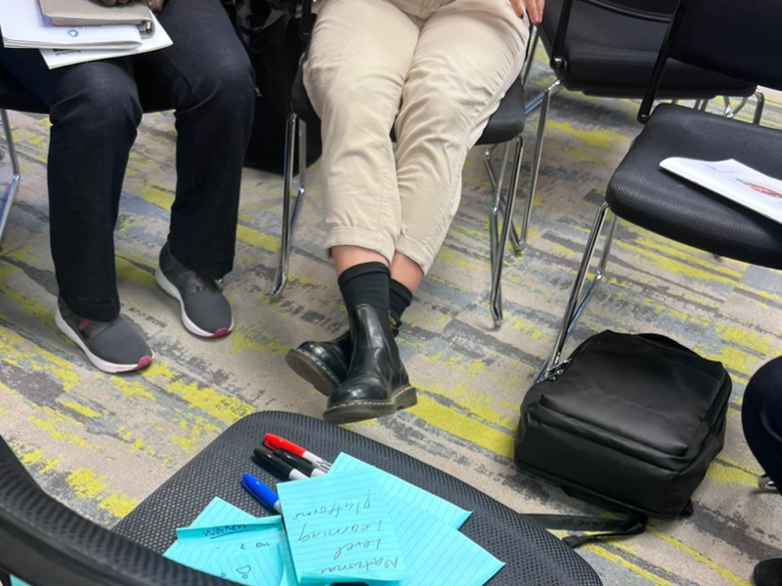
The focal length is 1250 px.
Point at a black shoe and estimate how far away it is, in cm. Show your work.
Location: (370, 373)
Opposite edges: (365, 419), (377, 311)
Size in the image = √((377 − 365)² + (419 − 311)²) = 109 px
Real size ≈ 17.8 cm
Depth = focal length × real size ÷ size in the image = 1250 × 17.8 ÷ 109 = 204.1 cm
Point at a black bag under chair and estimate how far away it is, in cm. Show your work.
Location: (627, 425)
Opposite edges: (516, 440), (725, 408)
Size in the image = √((725 − 516)² + (440 − 408)²) = 211 px
Real size ≈ 35.0 cm
Depth = focal length × real size ÷ size in the image = 1250 × 35.0 ÷ 211 = 207.3 cm
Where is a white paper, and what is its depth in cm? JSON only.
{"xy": [32, 20], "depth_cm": 203.8}
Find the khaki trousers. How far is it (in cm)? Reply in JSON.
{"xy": [406, 86], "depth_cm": 219.8}
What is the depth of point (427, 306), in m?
2.50
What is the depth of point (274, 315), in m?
2.44
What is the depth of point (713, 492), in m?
2.16
